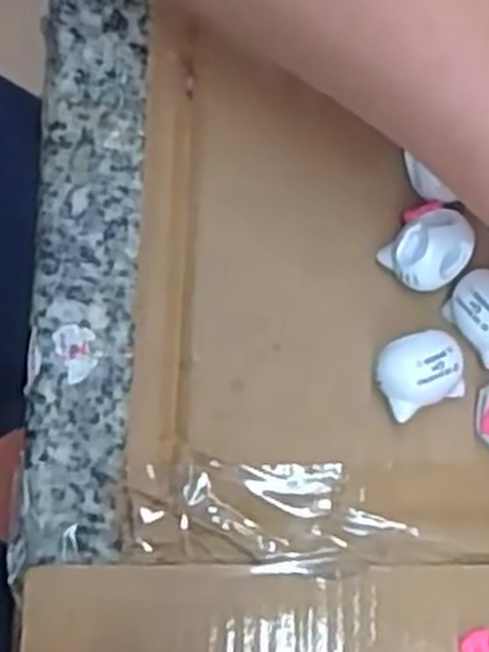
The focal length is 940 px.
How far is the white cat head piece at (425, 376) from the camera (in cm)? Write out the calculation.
Edges: (379, 389), (462, 351)
Physical size ≈ 2.6 cm
Size in pixels = √((462 − 379)² + (389 − 351)²) = 91 px
Distance from the camera = focal length × physical size ÷ size in pixels = 940 × 2.6 ÷ 91 = 26.9 cm
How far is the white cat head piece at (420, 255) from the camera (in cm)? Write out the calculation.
Edges: (399, 281), (464, 217)
Physical size ≈ 2.7 cm
Size in pixels = √((464 − 399)² + (281 − 217)²) = 91 px
Distance from the camera = focal length × physical size ÷ size in pixels = 940 × 2.7 ÷ 91 = 27.9 cm
